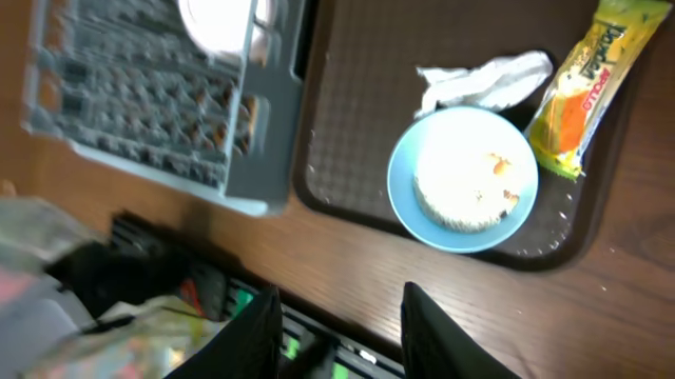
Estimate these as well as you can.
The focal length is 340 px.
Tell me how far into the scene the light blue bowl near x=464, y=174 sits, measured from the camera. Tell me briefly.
31.9 centimetres from the camera.
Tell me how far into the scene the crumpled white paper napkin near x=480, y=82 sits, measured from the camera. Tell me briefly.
30.4 centimetres from the camera.
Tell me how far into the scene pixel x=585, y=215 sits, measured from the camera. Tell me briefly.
27.7 centimetres from the camera.
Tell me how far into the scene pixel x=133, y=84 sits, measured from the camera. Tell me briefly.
55.9 centimetres from the camera.
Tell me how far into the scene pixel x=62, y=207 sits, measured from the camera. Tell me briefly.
71.0 centimetres from the camera.
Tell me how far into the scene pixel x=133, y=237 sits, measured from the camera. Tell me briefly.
56.0 centimetres from the camera.
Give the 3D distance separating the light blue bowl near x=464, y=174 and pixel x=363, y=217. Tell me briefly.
Somewhere around 11.4 centimetres.
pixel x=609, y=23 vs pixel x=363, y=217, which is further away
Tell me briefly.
That would be pixel x=363, y=217.
